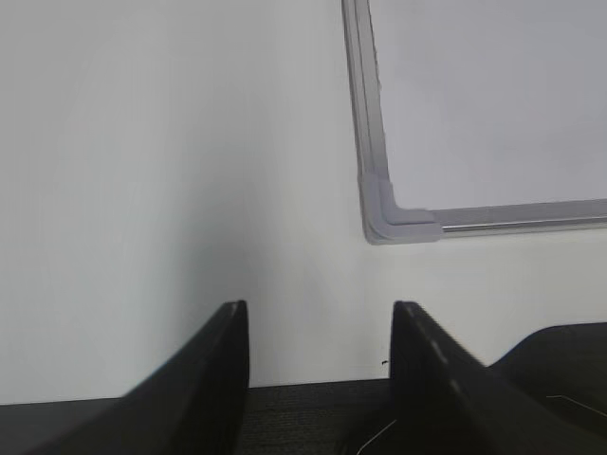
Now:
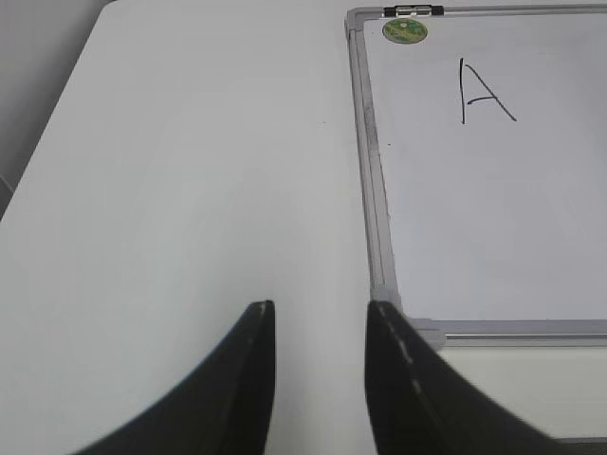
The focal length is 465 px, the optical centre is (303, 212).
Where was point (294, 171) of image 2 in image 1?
[260, 26]
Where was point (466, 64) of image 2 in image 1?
out of view
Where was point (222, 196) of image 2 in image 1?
[173, 66]
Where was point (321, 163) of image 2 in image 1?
[294, 13]
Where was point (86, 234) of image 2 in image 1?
[14, 126]
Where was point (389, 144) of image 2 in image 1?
out of view
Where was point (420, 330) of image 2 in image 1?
[414, 223]
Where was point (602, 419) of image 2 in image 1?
[604, 306]
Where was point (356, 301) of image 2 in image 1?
[342, 193]
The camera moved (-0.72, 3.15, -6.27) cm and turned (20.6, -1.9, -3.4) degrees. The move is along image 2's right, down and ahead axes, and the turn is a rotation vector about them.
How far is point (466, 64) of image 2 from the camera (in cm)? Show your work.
In image 1: out of view, so can't triangulate
Estimated depth ≈ 52.8 cm
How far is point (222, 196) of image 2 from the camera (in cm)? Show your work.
In image 1: (173, 66)
Lens distortion: small
With the camera's turn undone = (173, 66) rotated by (-20.6, 1.9, 3.4) degrees = (199, 232)
Parallax in y = 232 - 196 = 36 px
Pixels from centre = 232 - 212 = 20 px
Depth = (focal length * move down - pixels from centre * move ahead) / parallax = (465 * 3.15 - 20 * (-6.27)) / 36 = (1464.75 - (-125.4)) / 36 = 1590.15 / 36 = 44.2 cm
